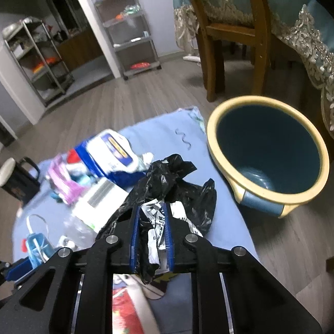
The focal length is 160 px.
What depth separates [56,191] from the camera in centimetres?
21.8

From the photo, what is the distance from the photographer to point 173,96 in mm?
855

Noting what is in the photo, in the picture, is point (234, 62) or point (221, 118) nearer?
point (221, 118)

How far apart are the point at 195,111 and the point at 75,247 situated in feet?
1.41

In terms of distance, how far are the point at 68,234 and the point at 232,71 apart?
1278 millimetres

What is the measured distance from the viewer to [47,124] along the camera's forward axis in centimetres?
116.1

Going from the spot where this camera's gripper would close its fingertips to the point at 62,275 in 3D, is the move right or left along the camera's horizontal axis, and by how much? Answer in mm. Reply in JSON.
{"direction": "left", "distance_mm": 33}

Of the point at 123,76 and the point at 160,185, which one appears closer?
the point at 160,185

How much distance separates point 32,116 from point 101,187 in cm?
189.7

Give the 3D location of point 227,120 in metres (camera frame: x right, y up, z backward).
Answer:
(0.134, 0.101, -0.317)

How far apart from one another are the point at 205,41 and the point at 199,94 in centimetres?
33.4

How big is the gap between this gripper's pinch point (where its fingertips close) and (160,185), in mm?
24

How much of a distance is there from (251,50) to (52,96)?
7.699ft

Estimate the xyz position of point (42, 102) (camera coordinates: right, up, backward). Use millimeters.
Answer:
(-1623, 869, -1472)

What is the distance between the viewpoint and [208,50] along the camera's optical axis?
21.41 inches

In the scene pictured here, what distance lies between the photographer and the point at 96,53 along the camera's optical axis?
2273 mm

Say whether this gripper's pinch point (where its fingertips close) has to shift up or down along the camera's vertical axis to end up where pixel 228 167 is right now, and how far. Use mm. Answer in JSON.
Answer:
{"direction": "up", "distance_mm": 38}

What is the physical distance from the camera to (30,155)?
926 mm

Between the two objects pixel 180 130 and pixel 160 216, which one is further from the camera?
pixel 180 130

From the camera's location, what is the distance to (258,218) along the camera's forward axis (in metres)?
0.39

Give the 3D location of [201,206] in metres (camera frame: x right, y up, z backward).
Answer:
(0.033, -0.037, -0.142)

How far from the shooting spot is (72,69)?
2.33 m

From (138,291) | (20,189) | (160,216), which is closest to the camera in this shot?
(160,216)

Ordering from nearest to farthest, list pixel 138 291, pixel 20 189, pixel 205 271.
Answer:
pixel 205 271 < pixel 138 291 < pixel 20 189

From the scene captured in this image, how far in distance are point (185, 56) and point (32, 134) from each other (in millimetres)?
1747

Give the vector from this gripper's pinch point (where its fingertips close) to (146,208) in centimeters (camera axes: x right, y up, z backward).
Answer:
(-0.4, 0.9, 1.8)

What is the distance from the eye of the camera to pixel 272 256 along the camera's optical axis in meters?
0.32
